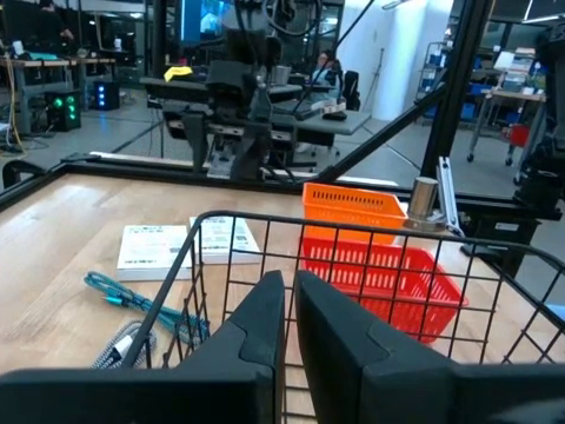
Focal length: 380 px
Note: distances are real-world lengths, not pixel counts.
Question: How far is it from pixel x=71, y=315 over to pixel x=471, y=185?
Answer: They're about 3678 millimeters apart.

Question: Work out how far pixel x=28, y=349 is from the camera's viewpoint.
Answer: Approximately 297 millimeters.

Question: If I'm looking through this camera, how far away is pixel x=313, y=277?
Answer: Roughly 100 millimeters.

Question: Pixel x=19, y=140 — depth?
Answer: About 3315 millimeters.

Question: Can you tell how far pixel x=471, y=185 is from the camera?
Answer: It's 3502 millimeters away.

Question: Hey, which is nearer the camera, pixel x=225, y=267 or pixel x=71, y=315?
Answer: Should be pixel x=71, y=315.

